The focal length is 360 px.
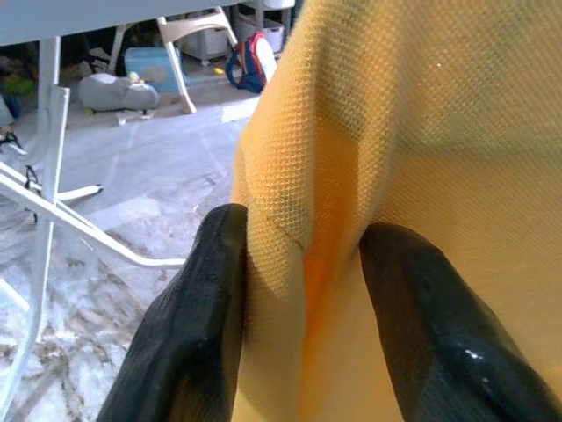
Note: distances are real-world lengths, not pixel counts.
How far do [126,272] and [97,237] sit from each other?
29.2 centimetres

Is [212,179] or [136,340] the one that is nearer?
[136,340]

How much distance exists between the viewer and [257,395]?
90mm

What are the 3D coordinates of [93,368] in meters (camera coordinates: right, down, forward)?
(-0.421, 0.347, 0.784)

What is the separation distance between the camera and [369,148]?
0.247 ft

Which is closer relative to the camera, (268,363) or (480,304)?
(480,304)

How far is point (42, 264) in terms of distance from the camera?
26.13 inches

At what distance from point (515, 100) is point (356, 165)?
0.035m

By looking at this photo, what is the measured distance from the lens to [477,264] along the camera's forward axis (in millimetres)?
104

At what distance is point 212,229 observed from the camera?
7.9 cm

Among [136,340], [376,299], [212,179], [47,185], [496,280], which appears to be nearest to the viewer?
[136,340]

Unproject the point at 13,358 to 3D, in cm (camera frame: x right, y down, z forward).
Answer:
(-59.5, 32.2, 78.3)

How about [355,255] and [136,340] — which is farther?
[355,255]

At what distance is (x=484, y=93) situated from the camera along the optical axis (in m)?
0.072

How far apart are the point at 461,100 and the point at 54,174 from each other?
2.268 feet

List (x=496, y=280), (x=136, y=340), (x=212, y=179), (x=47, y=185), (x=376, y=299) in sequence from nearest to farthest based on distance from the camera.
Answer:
(x=136, y=340) → (x=376, y=299) → (x=496, y=280) → (x=47, y=185) → (x=212, y=179)

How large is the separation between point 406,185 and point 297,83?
38 mm

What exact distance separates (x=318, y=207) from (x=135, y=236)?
109.5 centimetres

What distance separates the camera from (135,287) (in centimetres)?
94.2

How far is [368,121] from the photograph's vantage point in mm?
72

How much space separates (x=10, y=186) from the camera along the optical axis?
21.05 inches

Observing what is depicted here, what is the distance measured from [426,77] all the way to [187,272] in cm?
6.0

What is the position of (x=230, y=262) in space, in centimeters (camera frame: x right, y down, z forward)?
(-1.0, 1.0, 7.0)
